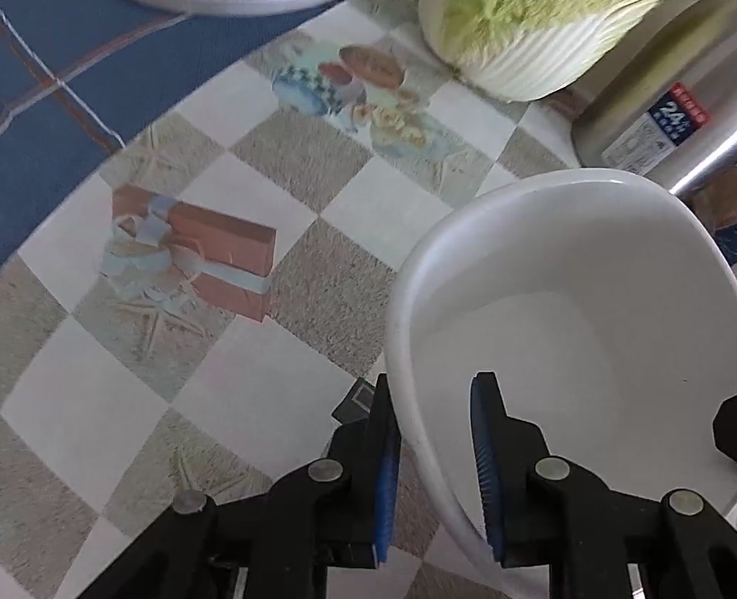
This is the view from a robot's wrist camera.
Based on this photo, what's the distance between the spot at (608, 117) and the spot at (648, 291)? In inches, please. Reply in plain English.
The segment joining the spot at (608, 117) and the spot at (648, 291) has a length of 9.7 inches.
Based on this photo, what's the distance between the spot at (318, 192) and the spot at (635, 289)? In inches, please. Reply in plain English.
The segment joining the spot at (318, 192) and the spot at (635, 289) has a length of 6.7 inches.
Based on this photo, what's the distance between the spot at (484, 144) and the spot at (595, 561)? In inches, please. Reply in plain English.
The segment joining the spot at (484, 144) and the spot at (595, 561) has a length of 11.5 inches.
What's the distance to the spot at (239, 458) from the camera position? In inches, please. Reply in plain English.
The z-distance from the camera to the spot at (239, 458) is 6.9 inches.
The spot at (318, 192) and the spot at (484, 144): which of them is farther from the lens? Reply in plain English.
Seen from the camera, of the spot at (318, 192) and the spot at (484, 144) the further one is the spot at (484, 144).
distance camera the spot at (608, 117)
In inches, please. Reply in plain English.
By my estimate, the spot at (608, 117) is 11.6 inches from the camera.
